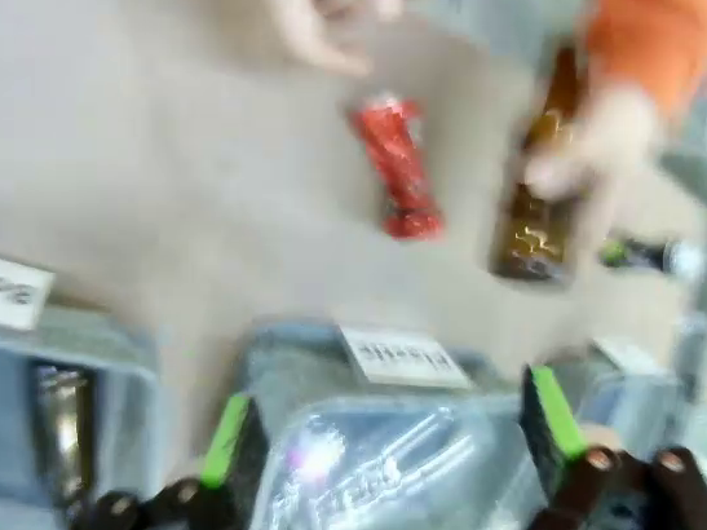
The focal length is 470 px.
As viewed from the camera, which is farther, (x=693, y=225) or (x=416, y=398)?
(x=693, y=225)

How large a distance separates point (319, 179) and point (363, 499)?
13.11 inches

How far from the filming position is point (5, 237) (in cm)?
27.8

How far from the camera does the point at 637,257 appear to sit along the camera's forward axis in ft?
1.66

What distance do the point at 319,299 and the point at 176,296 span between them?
0.12 metres

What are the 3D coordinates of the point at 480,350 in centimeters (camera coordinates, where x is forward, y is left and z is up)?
(49.7, -13.9, -9.5)

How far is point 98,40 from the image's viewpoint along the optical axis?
283 millimetres

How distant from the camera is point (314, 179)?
379 mm

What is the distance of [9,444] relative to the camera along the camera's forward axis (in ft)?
0.96

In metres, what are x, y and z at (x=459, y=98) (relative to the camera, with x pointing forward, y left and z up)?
(0.425, -0.101, 0.160)

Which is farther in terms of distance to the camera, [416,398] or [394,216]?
[394,216]

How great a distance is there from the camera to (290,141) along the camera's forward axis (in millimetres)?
363

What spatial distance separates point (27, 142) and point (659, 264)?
2.098 ft

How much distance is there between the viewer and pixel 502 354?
20.27 inches

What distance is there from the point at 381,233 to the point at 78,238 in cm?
25.4

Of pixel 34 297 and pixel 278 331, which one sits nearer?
pixel 34 297

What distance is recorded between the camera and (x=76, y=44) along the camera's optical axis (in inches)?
10.86

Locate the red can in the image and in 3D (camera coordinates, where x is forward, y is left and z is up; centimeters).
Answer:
(394,167), at (36.5, -3.3, 7.7)
